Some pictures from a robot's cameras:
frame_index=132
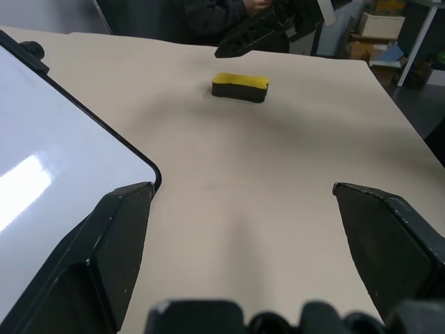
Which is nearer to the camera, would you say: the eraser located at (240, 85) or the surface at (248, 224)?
It looks like the surface at (248, 224) is nearer.

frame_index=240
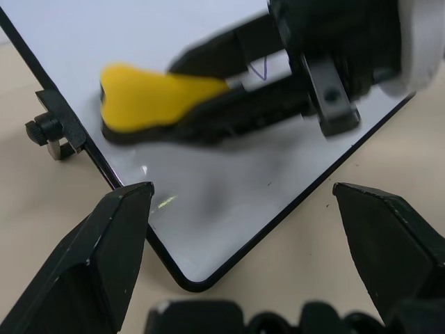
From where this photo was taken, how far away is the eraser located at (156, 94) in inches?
About 5.4 in from the camera.

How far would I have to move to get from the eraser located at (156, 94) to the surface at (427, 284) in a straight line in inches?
approx 5.0 in

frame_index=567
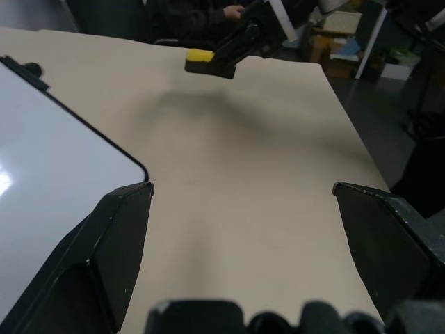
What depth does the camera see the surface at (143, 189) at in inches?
Roughly 3.7 in from the viewpoint.

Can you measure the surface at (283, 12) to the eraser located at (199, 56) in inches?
That's roughly 4.6 in.

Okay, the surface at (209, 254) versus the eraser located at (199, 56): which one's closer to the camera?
It looks like the surface at (209, 254) is nearer.

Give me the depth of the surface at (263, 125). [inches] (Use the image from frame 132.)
Roughly 12.9 in.

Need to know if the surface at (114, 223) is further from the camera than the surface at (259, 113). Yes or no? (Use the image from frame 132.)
no

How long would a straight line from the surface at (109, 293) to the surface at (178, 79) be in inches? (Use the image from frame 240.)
It comes to 4.3 in.

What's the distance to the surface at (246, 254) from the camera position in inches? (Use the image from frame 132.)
Looks like 7.4 in.

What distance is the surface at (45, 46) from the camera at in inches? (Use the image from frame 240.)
Looks like 5.4 in.

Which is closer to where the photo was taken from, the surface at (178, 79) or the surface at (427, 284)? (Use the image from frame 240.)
That's the surface at (427, 284).

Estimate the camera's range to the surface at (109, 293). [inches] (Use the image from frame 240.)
2.6 in or so.

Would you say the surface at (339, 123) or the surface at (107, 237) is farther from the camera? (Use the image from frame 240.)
It's the surface at (339, 123).

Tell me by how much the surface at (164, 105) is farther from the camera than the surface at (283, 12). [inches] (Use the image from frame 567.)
Estimated 3.6 in.

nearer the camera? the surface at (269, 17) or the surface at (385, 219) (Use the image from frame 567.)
the surface at (385, 219)

